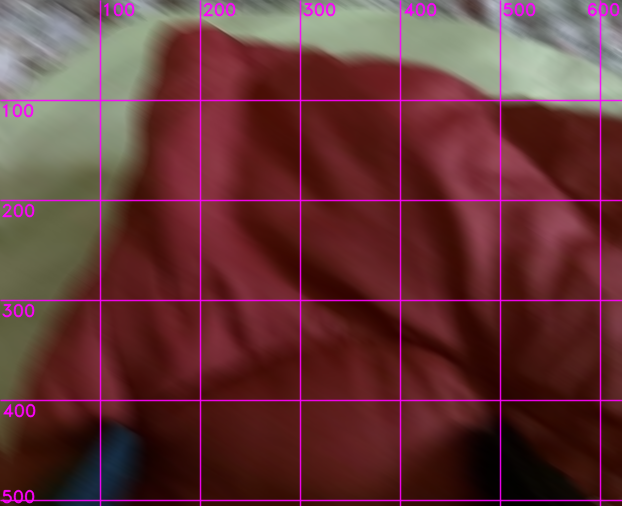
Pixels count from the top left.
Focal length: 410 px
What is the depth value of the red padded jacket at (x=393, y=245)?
4.3 in.

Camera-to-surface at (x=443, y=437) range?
3.5 in.

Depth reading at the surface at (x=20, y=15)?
13.5 in.

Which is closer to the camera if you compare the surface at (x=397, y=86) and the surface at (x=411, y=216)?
The surface at (x=411, y=216).

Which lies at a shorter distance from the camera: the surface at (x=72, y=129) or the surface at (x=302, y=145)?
The surface at (x=302, y=145).

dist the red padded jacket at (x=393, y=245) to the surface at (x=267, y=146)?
2.1 in.

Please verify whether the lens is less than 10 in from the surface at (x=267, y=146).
Yes.

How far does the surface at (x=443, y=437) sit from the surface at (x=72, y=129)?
13.5 in.

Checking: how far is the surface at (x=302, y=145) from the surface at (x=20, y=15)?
19.1 in.

